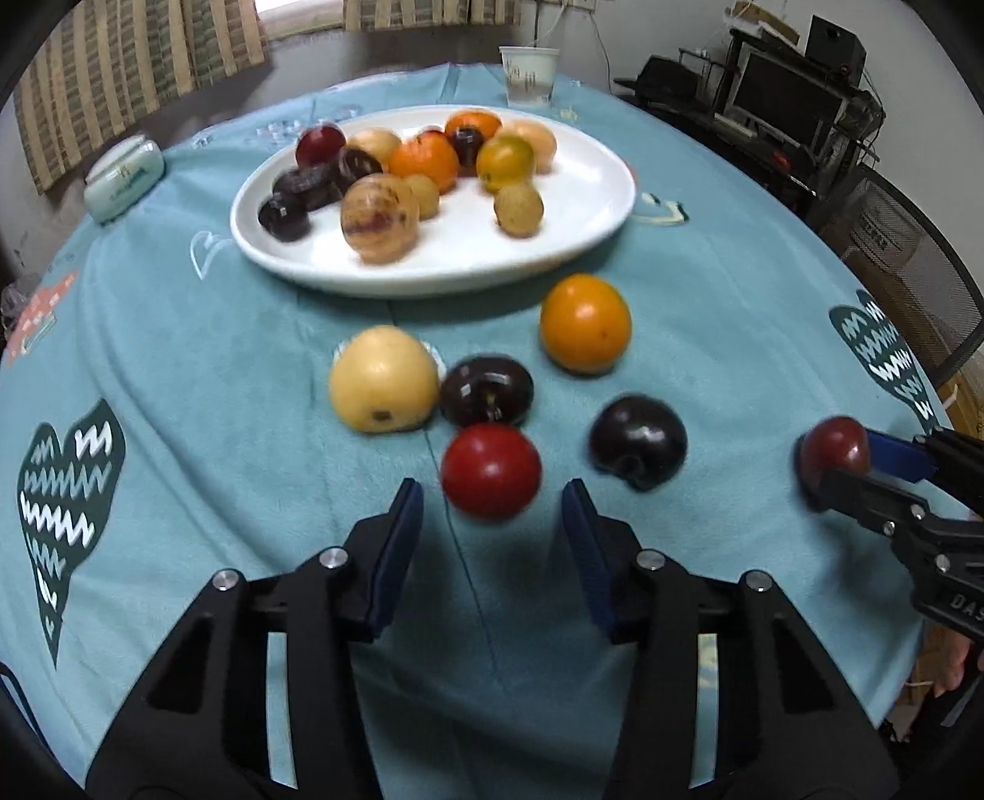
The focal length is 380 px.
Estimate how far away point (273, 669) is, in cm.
8.3
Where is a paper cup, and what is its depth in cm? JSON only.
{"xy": [529, 77], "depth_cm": 32.5}
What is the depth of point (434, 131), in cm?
22.0
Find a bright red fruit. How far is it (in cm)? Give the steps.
Location: (491, 471)
Opposite edges: (449, 443), (533, 499)
Span in the image = √((533 - 449)² + (499 - 443)²) = 101 px
Real span ≈ 2.9 cm
Distance from the camera = focal length × real span / span in the image = 380 × 2.9 / 101 = 10.9 cm
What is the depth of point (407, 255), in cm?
18.4
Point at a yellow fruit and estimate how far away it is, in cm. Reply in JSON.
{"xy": [383, 379], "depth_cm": 11.8}
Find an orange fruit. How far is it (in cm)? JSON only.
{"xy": [585, 324], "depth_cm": 13.4}
